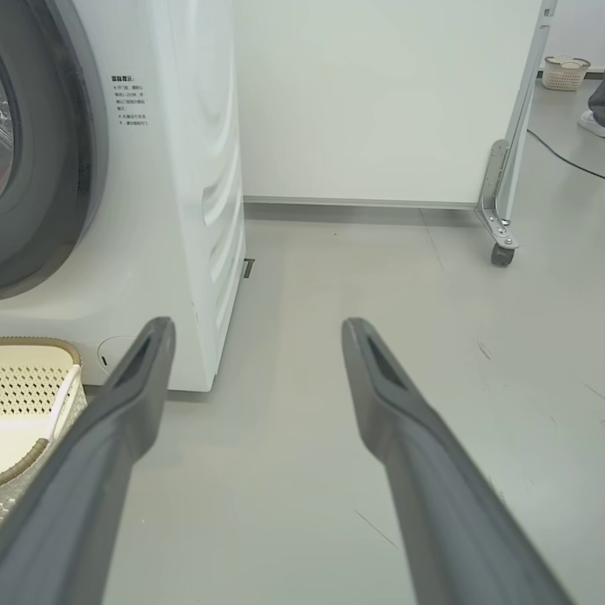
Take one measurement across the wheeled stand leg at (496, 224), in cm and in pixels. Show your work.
Physical size ≈ 25.3 cm
Edges: (490, 155), (501, 265)
Size in the image = √((501 - 490)² + (265 - 155)²) = 111 px
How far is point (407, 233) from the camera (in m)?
1.057
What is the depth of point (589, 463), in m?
0.535
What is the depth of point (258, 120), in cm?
95.4
